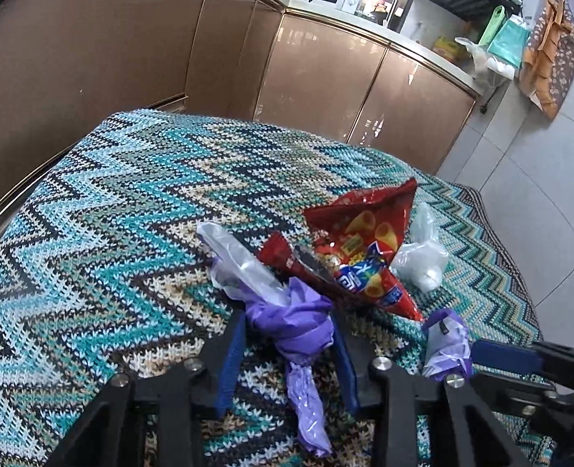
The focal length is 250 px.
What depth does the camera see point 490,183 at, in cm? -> about 78.4 cm
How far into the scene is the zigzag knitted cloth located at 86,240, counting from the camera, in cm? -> about 12.5 cm
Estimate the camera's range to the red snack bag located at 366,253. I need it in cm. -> about 12.8 cm
